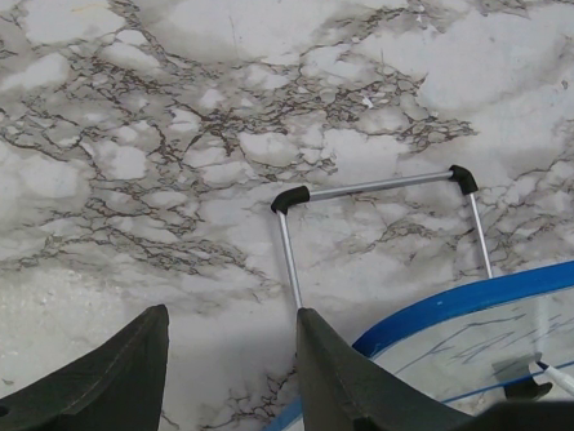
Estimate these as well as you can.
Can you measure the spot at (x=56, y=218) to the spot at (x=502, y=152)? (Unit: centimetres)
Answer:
about 32.0 centimetres
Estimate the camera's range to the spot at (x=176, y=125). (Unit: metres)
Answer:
about 0.315 metres
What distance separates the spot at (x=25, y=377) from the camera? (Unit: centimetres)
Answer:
about 25.6 centimetres
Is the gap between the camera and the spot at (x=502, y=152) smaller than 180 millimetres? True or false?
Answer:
false
